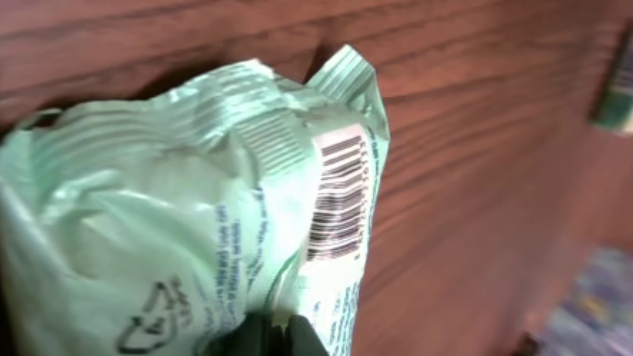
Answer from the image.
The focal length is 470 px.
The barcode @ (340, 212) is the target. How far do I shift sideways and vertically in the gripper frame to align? Right 0.01 meters, then up 0.03 meters
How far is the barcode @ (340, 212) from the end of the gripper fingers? 0.03 meters
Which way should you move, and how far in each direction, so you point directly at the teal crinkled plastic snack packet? Left 0.01 meters, then up 0.04 meters
